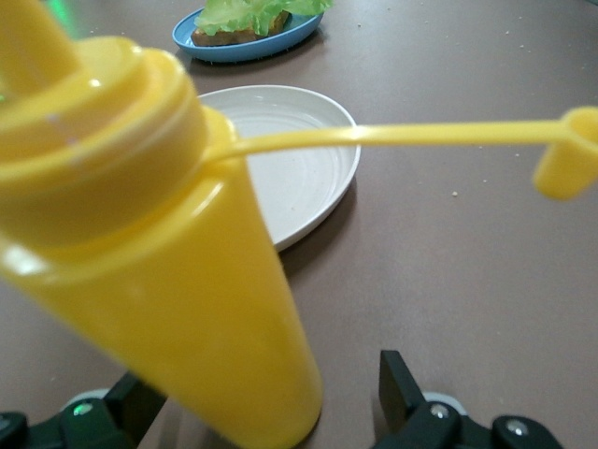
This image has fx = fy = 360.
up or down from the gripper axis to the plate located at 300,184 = up
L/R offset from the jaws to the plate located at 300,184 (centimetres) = right 1
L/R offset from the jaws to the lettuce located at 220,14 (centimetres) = left 9
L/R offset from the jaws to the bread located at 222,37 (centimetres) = left 9
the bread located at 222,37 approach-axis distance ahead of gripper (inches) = 13
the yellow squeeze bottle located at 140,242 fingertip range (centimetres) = 13
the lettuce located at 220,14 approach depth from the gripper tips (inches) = 13
